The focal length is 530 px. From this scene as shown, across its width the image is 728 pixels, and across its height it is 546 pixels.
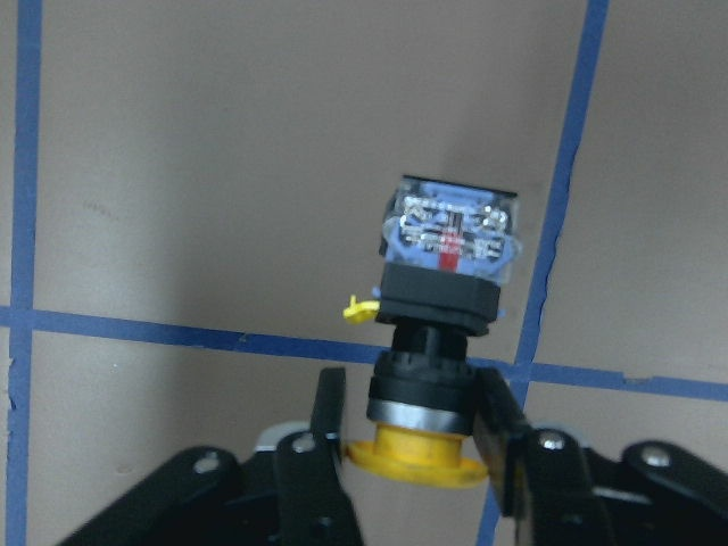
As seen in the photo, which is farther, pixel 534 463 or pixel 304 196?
pixel 304 196

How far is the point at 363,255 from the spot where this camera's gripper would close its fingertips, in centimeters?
10.3

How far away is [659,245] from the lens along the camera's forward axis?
0.26m

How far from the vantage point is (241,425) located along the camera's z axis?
10.26 inches

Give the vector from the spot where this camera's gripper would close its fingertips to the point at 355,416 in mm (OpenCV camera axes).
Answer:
(-20, 34, 105)

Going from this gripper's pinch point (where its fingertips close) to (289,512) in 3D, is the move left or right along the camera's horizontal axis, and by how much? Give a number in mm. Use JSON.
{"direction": "left", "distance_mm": 25}

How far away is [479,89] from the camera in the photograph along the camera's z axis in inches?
9.47

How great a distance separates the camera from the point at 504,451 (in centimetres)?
11.8

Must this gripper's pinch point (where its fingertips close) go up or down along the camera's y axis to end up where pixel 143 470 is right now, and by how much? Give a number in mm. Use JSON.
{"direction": "down", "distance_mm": 59}

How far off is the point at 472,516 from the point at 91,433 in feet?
0.65

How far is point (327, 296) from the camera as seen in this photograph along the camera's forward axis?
0.827 feet

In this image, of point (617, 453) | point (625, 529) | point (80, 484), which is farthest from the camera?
point (617, 453)

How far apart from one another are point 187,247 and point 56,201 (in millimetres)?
59

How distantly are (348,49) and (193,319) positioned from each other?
0.463 feet

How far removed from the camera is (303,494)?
0.295ft

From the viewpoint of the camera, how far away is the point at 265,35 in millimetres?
229

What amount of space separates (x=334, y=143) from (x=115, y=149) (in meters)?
0.10

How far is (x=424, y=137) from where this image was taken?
0.24 meters

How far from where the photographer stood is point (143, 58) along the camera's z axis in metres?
0.23

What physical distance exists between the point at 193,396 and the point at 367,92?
164 mm

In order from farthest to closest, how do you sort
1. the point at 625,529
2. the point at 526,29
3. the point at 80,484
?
the point at 80,484
the point at 526,29
the point at 625,529

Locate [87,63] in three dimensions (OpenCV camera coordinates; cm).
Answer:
(-12.2, -8.9, 22.5)

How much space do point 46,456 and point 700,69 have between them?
0.36m

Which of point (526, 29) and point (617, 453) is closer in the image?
point (526, 29)

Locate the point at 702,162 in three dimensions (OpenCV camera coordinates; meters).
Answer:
(0.158, -0.053, 0.255)

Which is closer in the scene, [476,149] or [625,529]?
[625,529]

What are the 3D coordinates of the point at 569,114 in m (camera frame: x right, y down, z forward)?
(0.091, -0.073, 0.246)
